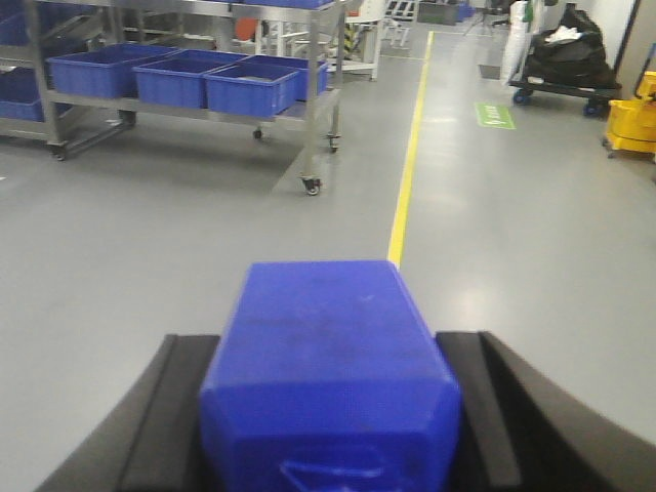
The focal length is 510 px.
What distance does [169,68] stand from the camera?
2.803 meters

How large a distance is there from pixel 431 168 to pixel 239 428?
10.076 feet

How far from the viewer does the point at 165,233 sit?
87.02 inches

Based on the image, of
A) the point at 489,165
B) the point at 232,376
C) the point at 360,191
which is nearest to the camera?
the point at 232,376

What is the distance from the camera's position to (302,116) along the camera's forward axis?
2.532 m

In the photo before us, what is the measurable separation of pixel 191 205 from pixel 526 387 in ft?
8.130

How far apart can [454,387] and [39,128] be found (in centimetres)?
324.4

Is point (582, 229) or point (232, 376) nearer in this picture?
point (232, 376)

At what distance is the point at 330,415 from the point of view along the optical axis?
2.94 inches

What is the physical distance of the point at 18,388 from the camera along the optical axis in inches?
55.58

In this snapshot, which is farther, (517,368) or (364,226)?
(364,226)

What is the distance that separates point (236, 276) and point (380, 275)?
187.2 centimetres

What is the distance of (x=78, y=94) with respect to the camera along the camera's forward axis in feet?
8.492

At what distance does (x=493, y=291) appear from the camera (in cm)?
194.6

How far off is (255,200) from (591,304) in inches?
61.10

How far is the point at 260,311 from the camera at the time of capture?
0.100 metres

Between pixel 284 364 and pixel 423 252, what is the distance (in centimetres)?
214.2

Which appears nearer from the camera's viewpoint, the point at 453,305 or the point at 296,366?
the point at 296,366

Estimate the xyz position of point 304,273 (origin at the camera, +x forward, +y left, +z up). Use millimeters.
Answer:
(114, 5, -10)

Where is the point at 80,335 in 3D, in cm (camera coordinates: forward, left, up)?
(161.7, 78.7, -34.0)

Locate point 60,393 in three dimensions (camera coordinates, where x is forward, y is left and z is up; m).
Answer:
(1.408, 0.738, -0.454)

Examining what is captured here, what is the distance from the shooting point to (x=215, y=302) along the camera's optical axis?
1794 millimetres

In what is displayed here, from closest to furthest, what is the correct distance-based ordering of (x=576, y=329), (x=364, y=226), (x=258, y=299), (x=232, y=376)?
(x=232, y=376)
(x=258, y=299)
(x=576, y=329)
(x=364, y=226)
